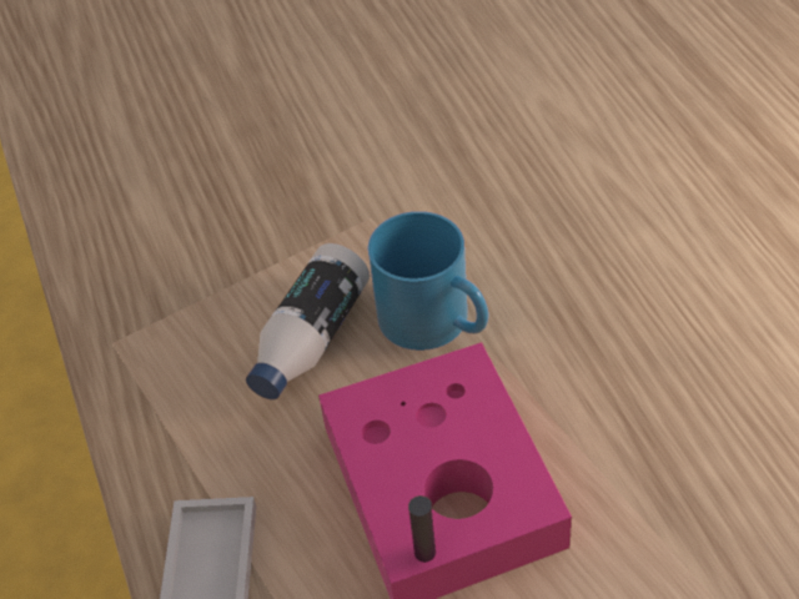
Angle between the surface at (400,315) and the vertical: 0°
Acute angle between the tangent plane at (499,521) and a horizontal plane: 0°
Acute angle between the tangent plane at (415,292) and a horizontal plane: 90°
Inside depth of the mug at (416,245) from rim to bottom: 3in
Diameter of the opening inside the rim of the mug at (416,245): 3in
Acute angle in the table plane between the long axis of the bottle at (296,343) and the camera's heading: 30°
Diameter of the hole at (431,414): 1in
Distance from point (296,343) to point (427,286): 4in
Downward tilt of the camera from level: 49°
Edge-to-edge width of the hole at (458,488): 2in
